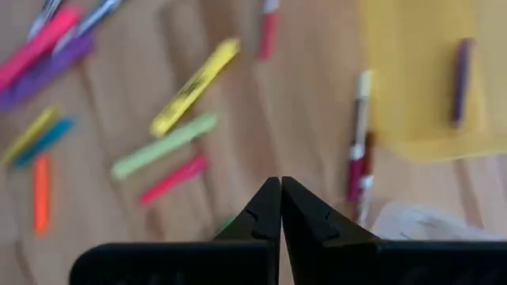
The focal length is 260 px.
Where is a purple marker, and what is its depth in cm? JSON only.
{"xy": [53, 66], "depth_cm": 26.3}
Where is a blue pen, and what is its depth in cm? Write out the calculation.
Location: (62, 127)
Edges: (18, 166), (71, 119)
Apparent size = √((71 - 18)² + (166 - 119)²) = 71 px
Actual size ≈ 8.1 cm
Distance from the camera = focal length × actual size / apparent size = 260 × 8.1 / 71 = 29.7 cm
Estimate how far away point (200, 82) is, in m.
0.255
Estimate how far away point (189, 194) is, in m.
0.278
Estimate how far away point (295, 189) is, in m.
0.090
